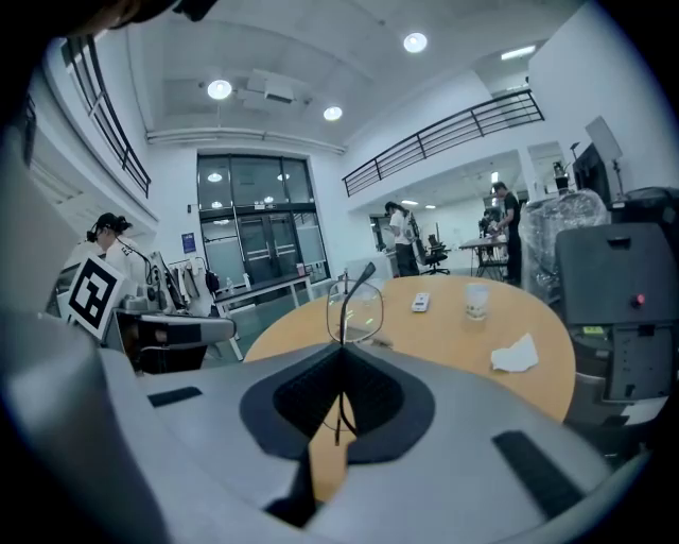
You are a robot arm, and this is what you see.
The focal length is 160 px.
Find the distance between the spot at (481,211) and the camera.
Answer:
About 3.78m
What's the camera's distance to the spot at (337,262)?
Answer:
About 5.17m
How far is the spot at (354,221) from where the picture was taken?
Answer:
About 5.62m
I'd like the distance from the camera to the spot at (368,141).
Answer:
About 4.19m
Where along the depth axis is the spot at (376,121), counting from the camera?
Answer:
About 3.76m
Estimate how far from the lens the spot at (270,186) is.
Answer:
About 4.28m
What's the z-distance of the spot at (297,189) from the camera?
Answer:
About 4.76m
